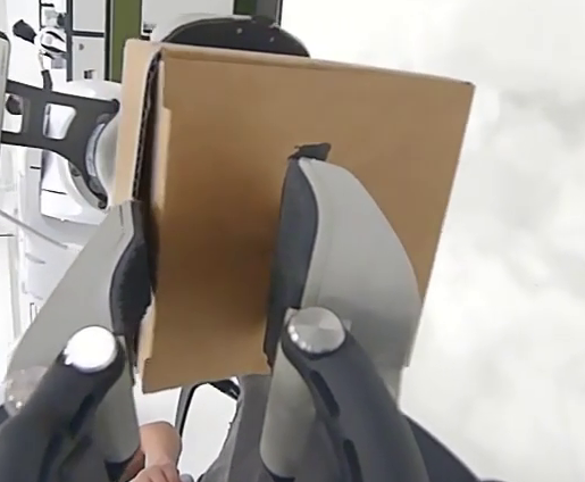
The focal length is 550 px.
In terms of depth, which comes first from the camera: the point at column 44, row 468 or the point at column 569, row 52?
It's the point at column 44, row 468.

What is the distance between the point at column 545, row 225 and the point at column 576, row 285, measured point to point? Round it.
Somewhere around 0.03 m.

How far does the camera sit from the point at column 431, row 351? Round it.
0.39 m from the camera.

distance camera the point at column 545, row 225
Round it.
It's roughly 0.29 m from the lens.

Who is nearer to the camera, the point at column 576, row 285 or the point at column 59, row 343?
The point at column 59, row 343 is nearer the lens.

